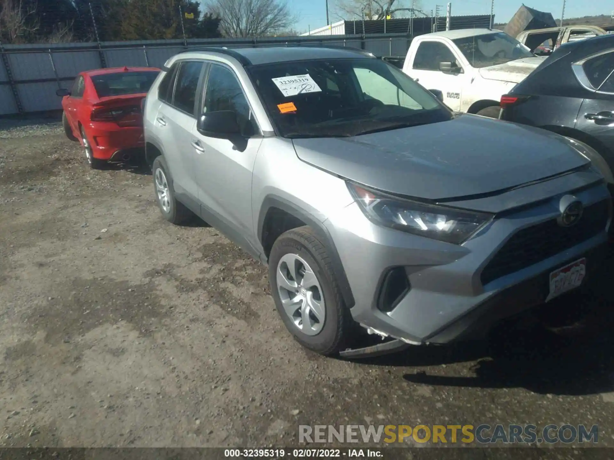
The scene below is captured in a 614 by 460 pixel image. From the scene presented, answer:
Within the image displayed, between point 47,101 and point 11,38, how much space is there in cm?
1204

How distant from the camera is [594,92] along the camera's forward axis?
401cm

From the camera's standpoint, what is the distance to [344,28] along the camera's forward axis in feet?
100

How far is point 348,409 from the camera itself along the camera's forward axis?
8.73ft

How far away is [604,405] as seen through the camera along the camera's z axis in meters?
2.55

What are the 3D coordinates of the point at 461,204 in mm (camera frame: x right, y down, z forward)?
(745, -122, 2367)

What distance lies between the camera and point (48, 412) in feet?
9.11

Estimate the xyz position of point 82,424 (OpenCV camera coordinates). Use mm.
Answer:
(-1219, 1056, 2668)

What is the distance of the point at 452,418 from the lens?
8.38 feet

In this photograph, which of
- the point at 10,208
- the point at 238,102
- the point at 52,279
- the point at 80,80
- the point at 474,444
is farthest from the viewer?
the point at 80,80

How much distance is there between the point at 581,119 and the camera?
3980mm

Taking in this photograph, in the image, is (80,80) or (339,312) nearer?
(339,312)

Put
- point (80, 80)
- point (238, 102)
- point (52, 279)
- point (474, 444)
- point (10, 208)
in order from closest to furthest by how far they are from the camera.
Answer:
point (474, 444) → point (238, 102) → point (52, 279) → point (10, 208) → point (80, 80)

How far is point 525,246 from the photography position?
2.43 m

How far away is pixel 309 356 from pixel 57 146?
32.5ft

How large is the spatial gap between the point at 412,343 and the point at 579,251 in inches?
41.5

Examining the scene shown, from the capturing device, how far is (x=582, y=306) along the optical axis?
3.38 metres

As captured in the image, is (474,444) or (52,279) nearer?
(474,444)

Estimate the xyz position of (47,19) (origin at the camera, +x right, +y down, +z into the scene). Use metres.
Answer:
(-15.68, -12.70, 29.75)

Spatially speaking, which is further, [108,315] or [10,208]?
[10,208]

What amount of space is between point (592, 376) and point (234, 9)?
44.4m

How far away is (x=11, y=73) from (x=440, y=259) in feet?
62.8

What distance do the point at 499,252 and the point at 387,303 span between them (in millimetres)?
585
